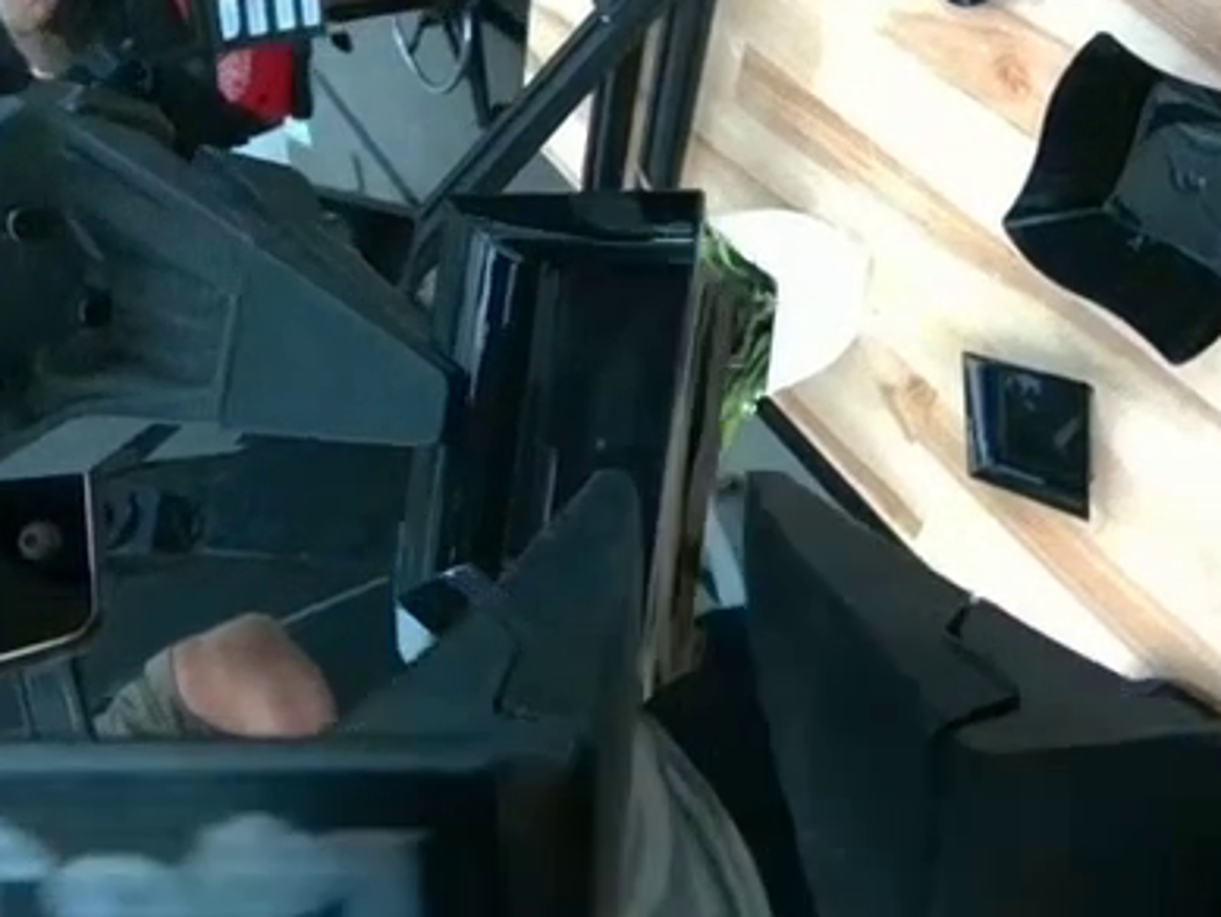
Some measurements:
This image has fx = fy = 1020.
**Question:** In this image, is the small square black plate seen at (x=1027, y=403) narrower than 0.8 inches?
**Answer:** no

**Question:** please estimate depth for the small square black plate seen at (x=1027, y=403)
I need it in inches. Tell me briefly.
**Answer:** The small square black plate seen at (x=1027, y=403) lies at roughly 16.9 inches from the camera.

